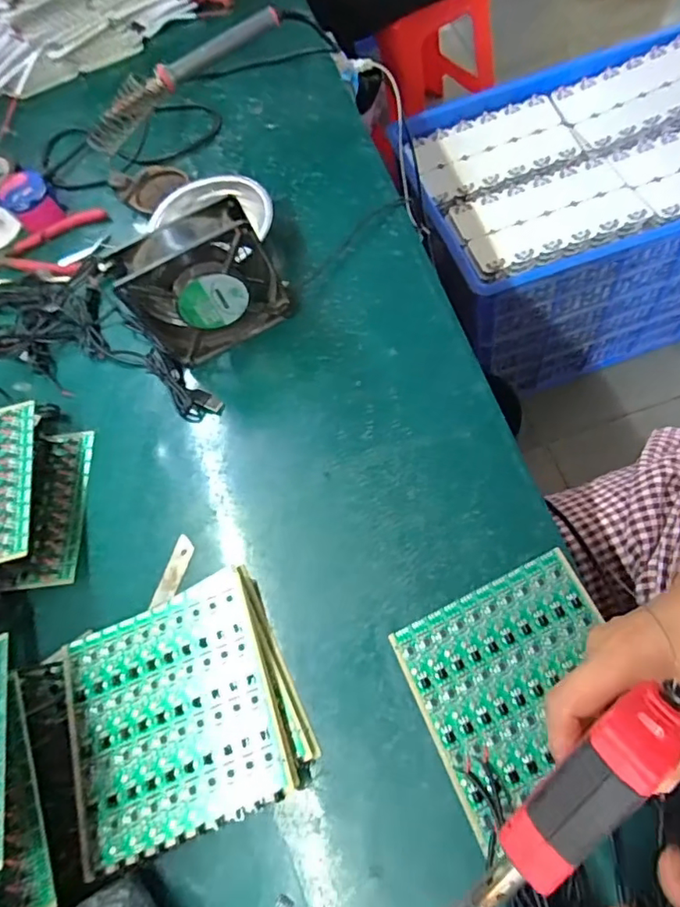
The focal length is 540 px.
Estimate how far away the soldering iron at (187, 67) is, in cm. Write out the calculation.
Opposite edges: (91, 147), (271, 6)
Physical span across the line of sight ≈ 23.7 cm
Span in the image = √((271 − 91)² + (147 − 6)²) = 229 px
Distance from the camera = focal length × physical span / span in the image = 540 × 23.7 / 229 = 55.9 cm
